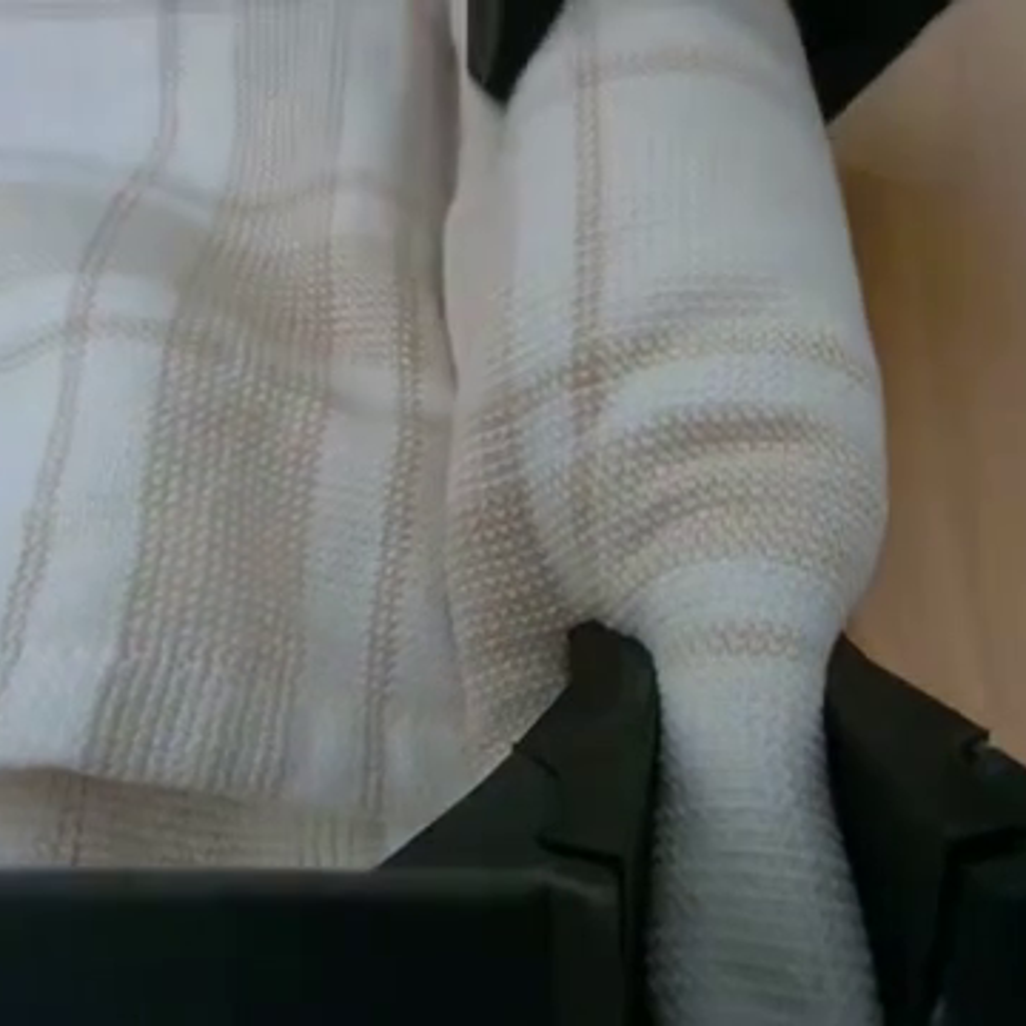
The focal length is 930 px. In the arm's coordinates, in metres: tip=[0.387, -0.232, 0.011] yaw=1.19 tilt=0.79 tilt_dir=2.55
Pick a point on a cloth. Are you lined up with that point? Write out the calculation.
Cloth: pixel (688, 428)
Spot straight below the gripper: (711, 683)
Error right in the image ~ -0.008 m
Error up in the image ~ 0.020 m
Image right, in the arm's axes = (cos(yaw), sin(yaw)) = (cos(1.19), sin(1.19)) = (0.372, 0.928)
Image up, in the arm's axes = (-sin(yaw), cos(yaw)) = (-0.928, 0.372)
Move = error right * image right + error up * image up = -0.008 * (0.372, 0.928) + 0.020 * (-0.928, 0.372) = (-0.022, 0.000) m
Target = tip + move = (0.387, -0.232) + (-0.022, 0.000) = (0.365, -0.232) m
Distance to move = sqrt((-0.022)**2 + 0.000**2) = 0.022 m
Lined up (within 0.02 m)? 0.022 >= 0.02, so no
